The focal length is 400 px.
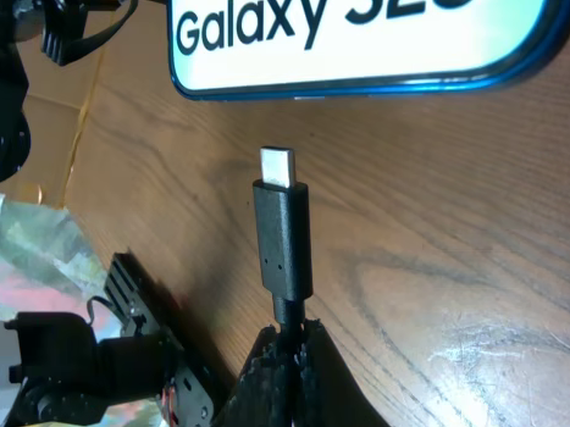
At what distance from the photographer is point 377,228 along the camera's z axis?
11.02 inches

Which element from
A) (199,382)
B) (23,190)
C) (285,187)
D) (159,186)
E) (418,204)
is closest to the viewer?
(285,187)

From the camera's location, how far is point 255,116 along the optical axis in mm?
393

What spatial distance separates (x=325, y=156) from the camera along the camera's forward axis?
12.68 inches

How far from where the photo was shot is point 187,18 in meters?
0.08

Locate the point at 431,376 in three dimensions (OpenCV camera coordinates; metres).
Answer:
(0.089, 0.099, 0.241)

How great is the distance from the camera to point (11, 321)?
31.9 centimetres

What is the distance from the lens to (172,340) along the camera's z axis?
407 millimetres

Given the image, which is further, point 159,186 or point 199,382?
point 159,186

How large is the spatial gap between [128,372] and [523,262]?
1.110ft

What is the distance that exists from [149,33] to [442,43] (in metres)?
0.66

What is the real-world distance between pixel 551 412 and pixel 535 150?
0.14 metres

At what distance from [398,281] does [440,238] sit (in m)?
0.04

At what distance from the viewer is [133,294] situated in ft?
1.58

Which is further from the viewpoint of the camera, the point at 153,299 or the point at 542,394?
the point at 153,299

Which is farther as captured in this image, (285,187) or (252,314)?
(252,314)

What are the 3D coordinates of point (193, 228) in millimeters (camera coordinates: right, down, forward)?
(-105, 17, 452)

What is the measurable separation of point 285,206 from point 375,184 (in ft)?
0.70

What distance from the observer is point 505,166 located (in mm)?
225

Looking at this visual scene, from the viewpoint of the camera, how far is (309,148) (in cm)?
33.6

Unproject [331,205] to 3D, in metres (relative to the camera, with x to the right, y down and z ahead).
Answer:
(0.036, -0.006, 0.312)

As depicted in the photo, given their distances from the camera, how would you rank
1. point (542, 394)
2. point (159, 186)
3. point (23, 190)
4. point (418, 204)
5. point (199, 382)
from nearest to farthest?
point (542, 394)
point (418, 204)
point (199, 382)
point (159, 186)
point (23, 190)

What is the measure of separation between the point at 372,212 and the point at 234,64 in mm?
225
